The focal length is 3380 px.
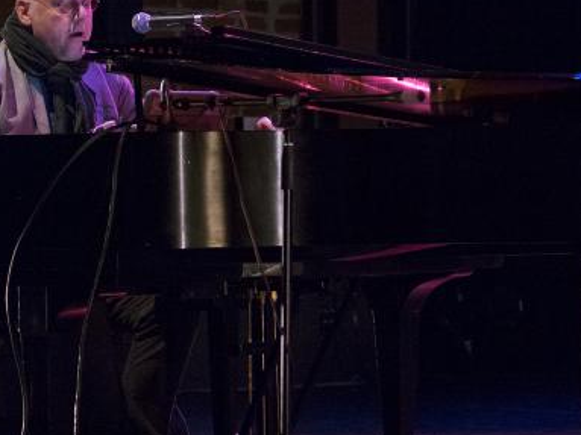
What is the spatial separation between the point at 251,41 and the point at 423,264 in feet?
5.37

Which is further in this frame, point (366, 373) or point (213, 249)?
point (366, 373)

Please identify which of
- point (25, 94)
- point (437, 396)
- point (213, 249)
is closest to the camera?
point (213, 249)

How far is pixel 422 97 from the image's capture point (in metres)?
7.51

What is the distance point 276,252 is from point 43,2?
1.93 metres

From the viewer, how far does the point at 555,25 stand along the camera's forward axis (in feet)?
51.9

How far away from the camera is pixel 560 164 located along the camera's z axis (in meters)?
6.83

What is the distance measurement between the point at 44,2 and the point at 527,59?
7732 mm

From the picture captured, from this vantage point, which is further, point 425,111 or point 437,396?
point 437,396

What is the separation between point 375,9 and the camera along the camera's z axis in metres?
15.9

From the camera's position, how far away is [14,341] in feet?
24.0

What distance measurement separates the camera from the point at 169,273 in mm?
6811

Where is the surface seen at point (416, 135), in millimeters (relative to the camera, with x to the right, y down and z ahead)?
(251, -163, 6729)

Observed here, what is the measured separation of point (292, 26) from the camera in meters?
15.9

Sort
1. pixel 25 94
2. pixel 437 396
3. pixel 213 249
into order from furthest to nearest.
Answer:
1. pixel 437 396
2. pixel 25 94
3. pixel 213 249

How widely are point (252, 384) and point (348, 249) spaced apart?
138 cm

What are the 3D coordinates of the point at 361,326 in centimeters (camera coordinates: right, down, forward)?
(34, 51, 1592)

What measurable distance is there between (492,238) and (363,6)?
913cm

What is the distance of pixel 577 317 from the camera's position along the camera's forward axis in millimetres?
16357

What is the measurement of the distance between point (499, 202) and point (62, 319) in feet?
3.07

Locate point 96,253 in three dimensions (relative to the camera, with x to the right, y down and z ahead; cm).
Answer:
(-38, 7, 668)

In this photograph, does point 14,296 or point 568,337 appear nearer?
point 14,296

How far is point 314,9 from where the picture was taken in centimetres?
1584
